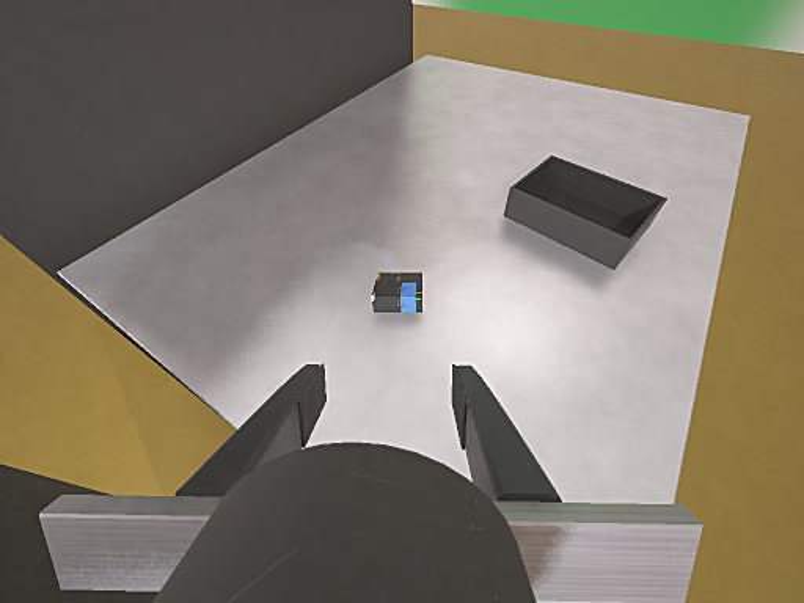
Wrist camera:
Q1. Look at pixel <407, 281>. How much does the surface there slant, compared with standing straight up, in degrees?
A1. 66

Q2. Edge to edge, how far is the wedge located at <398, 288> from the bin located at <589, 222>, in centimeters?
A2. 18.0

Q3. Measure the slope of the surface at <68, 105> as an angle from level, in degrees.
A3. 90

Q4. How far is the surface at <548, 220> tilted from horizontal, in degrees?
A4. 90

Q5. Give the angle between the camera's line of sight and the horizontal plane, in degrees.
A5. 52

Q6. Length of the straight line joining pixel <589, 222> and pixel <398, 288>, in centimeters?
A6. 27.3

